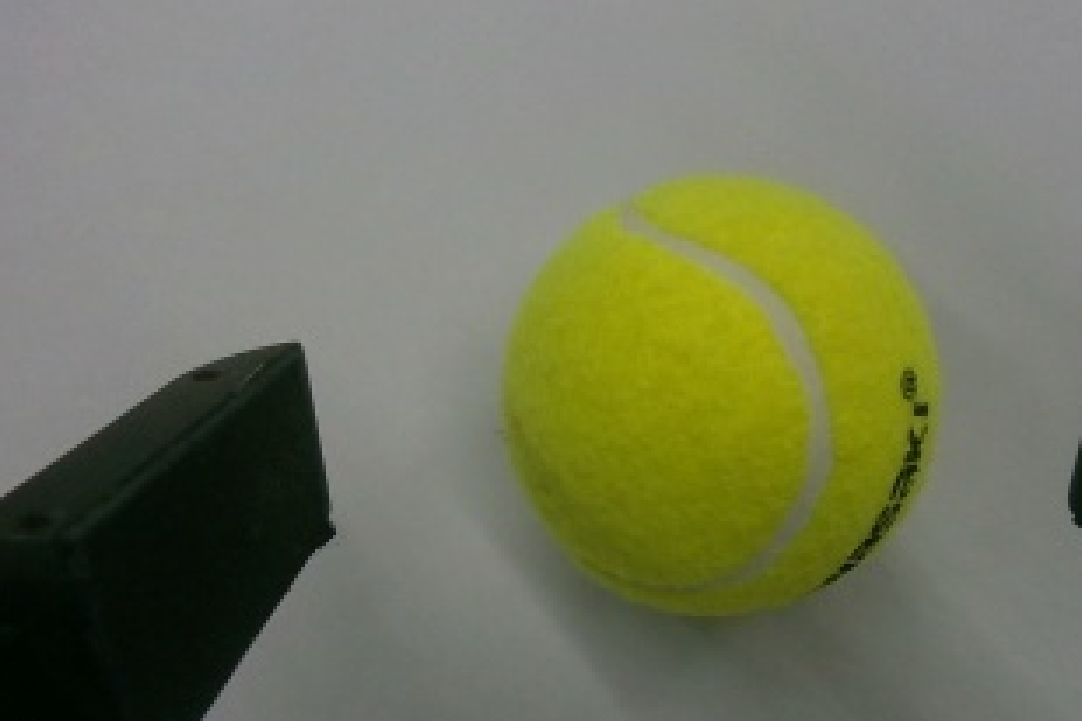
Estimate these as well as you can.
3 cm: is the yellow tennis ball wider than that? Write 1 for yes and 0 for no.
1

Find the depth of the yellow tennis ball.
I'd say 9.2 cm.

